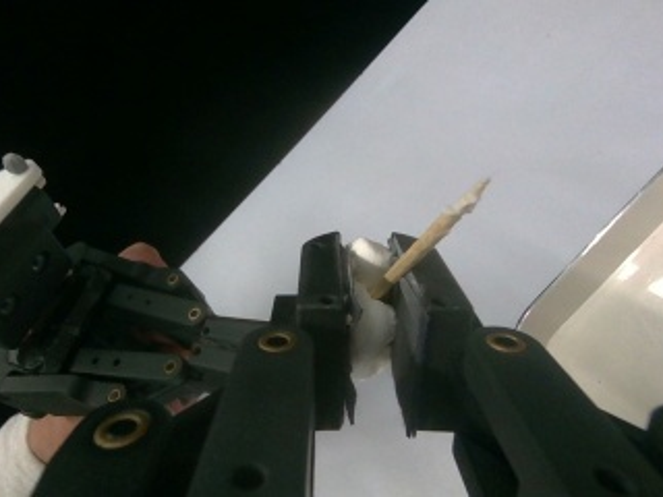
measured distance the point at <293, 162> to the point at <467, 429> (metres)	0.398
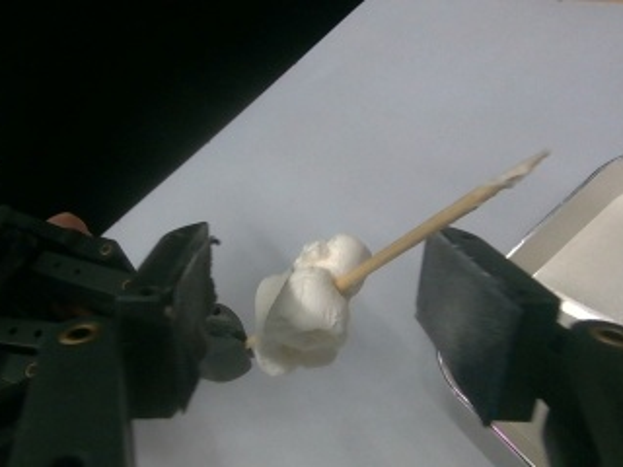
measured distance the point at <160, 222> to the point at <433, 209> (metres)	0.253
